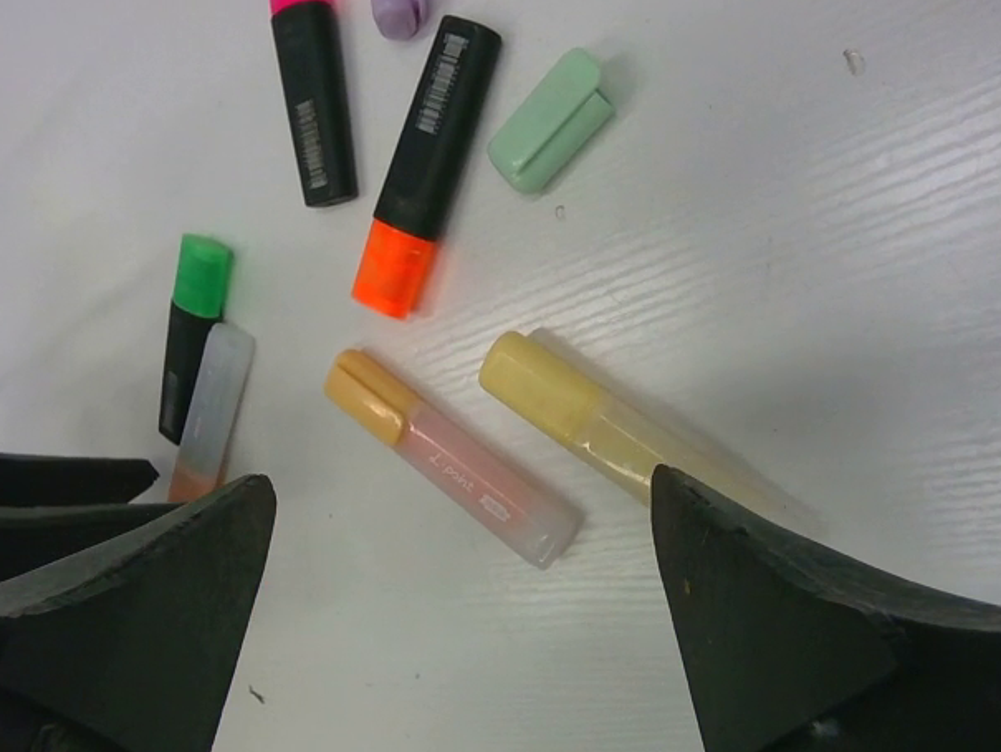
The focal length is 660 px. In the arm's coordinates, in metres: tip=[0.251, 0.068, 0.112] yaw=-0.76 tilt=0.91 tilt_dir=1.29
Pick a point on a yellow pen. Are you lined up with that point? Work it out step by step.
Yellow pen: at (558, 400)
Where the gripper would land if lowered straight down: (581, 440)
Error right in the picture ~ -0.007 m
Error up in the picture ~ 0.012 m
Picture right, in the arm's axes = (cos(yaw), sin(yaw)) = (cos(-0.76), sin(-0.76)) = (0.725, -0.689)
Picture up, in the arm's axes = (-sin(yaw), cos(yaw)) = (0.689, 0.725)
Move = error right * picture right + error up * picture up = -0.007 * (0.725, -0.689) + 0.012 * (0.689, 0.725) = (0.003, 0.014) m
New position = tip + move = (0.251, 0.068) + (0.003, 0.014) = (0.254, 0.082) m
Length of the move = sqrt(0.003**2 + 0.014**2) = 0.014 m
Lined up (within 0.02 m)? 0.014 < 0.02, so yes
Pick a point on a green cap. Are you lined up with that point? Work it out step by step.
Green cap: at (205, 262)
Where the gripper would land if lowered straight down: (581, 440)
Error right in the picture ~ -0.179 m
Error up in the picture ~ 0.069 m
Picture right, in the arm's axes = (cos(yaw), sin(yaw)) = (cos(-0.76), sin(-0.76)) = (0.725, -0.689)
Picture up, in the arm's axes = (-sin(yaw), cos(yaw)) = (0.689, 0.725)
Move = error right * picture right + error up * picture up = -0.179 * (0.725, -0.689) + 0.069 * (0.689, 0.725) = (-0.082, 0.173) m
New position = tip + move = (0.251, 0.068) + (-0.082, 0.173) = (0.169, 0.241) m
Length of the move = sqrt((-0.082)**2 + 0.173**2) = 0.191 m
Lined up (within 0.02 m)? 0.191 >= 0.02, so no
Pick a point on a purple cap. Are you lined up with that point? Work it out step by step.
Purple cap: at (404, 27)
Where the gripper would land if lowered straight down: (581, 440)
Error right in the picture ~ -0.066 m
Error up in the picture ~ 0.143 m
Picture right, in the arm's axes = (cos(yaw), sin(yaw)) = (cos(-0.76), sin(-0.76)) = (0.725, -0.689)
Picture up, in the arm's axes = (-sin(yaw), cos(yaw)) = (0.689, 0.725)
Move = error right * picture right + error up * picture up = -0.066 * (0.725, -0.689) + 0.143 * (0.689, 0.725) = (0.051, 0.149) m
New position = tip + move = (0.251, 0.068) + (0.051, 0.149) = (0.302, 0.217) m
Length of the move = sqrt(0.051**2 + 0.149**2) = 0.157 m
Lined up (within 0.02 m)? 0.157 >= 0.02, so no
